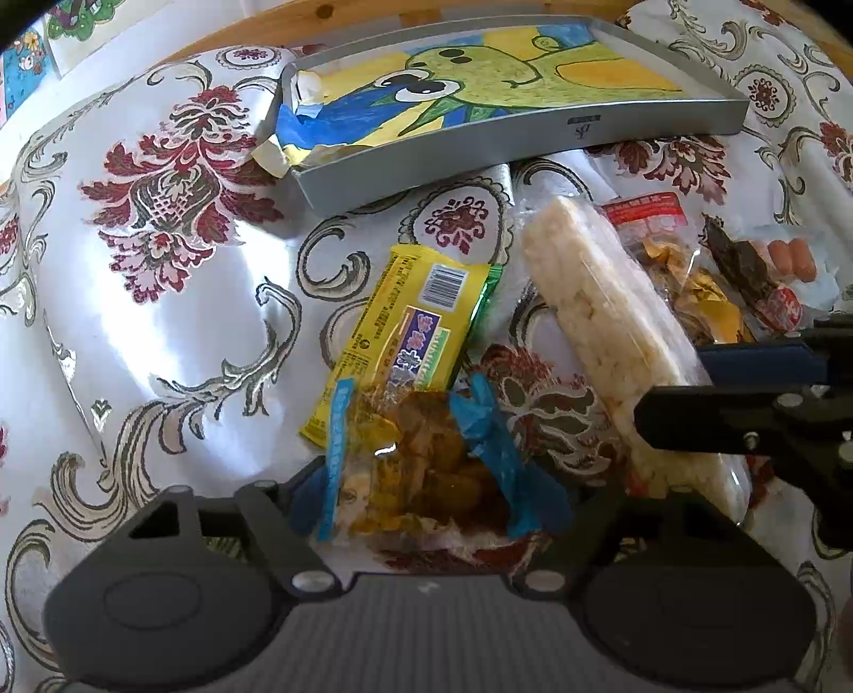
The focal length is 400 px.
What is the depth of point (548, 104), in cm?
23.4
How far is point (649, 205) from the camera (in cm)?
16.1
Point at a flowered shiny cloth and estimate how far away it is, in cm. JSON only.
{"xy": [170, 349], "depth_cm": 16.3}
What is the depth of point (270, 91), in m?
0.248
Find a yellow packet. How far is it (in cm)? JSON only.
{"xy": [407, 340], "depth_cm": 16.9}
